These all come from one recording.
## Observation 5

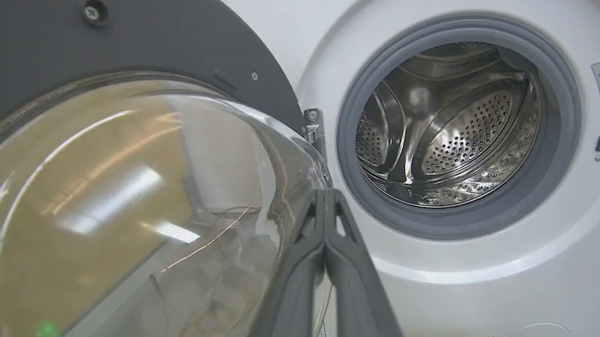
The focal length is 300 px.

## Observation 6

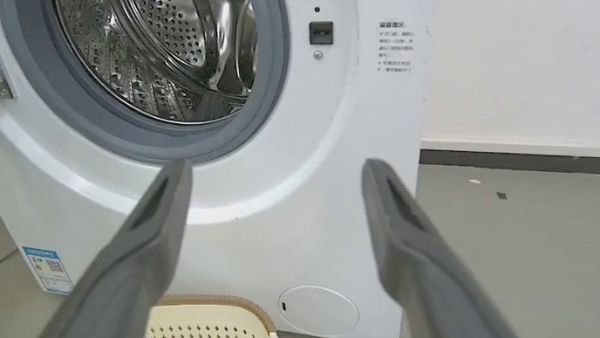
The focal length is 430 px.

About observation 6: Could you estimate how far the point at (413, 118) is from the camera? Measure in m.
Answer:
0.414 metres.
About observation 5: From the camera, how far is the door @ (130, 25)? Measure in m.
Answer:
0.201 metres.
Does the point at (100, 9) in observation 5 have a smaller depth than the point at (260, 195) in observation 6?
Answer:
Yes.
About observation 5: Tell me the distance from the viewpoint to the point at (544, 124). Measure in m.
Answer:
0.384 metres.
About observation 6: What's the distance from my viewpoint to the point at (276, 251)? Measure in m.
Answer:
0.554 metres.
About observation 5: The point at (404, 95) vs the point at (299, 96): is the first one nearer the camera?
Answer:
No.
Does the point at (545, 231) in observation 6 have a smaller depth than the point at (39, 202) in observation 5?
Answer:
No.
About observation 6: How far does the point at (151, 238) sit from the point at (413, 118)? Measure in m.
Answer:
0.363 metres.
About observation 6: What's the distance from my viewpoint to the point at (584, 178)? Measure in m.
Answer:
0.961 metres.
